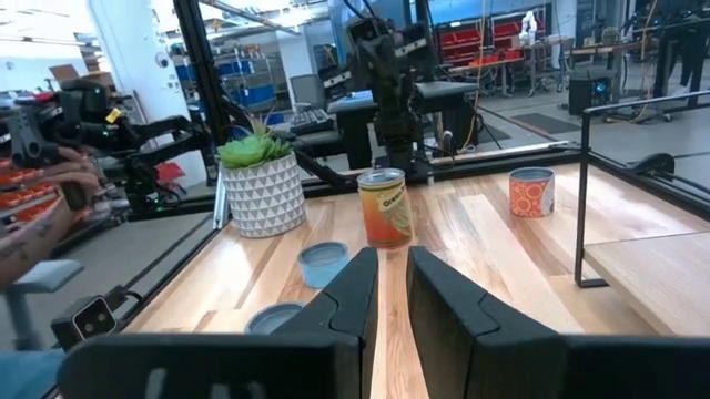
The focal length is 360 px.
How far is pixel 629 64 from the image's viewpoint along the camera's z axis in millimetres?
3862

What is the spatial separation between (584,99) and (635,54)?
25.26 inches

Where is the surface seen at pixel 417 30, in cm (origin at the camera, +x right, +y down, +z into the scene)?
(9.1, -25.9, 54.1)

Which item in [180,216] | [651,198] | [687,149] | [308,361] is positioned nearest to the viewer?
[308,361]

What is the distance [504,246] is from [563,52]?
4657 millimetres

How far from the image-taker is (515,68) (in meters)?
4.397

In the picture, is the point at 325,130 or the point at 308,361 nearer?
the point at 308,361

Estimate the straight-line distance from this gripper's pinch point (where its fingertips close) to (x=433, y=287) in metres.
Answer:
0.032

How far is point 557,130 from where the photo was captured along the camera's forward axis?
340.5cm

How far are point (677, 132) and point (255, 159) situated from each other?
423.3 centimetres

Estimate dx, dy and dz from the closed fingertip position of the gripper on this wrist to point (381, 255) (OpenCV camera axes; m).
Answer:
(0.022, 0.056, 0.390)

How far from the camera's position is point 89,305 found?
0.412 metres

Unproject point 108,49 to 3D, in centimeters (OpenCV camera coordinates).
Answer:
(-230.7, -141.3, 328.7)

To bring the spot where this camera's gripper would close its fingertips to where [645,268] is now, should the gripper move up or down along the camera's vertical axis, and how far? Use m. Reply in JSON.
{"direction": "down", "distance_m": 0.039}

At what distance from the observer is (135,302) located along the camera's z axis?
49.2 centimetres

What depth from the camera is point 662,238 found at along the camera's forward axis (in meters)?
0.343

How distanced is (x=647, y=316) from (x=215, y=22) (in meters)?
4.501

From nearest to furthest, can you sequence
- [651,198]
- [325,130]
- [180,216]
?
[651,198], [180,216], [325,130]

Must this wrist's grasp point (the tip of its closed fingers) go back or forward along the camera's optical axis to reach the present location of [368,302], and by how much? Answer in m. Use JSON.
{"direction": "back", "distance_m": 0.038}

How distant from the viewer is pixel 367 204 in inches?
20.15

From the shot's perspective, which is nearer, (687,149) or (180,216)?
(180,216)

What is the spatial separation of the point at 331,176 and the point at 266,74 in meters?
3.694

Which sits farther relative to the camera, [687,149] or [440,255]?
[687,149]

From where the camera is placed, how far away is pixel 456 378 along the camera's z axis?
66 mm

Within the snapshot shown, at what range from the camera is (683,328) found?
0.796 feet

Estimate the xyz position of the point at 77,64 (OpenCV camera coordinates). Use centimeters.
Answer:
(-287.5, -140.6, 364.2)

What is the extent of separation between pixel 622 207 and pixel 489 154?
1.216 ft
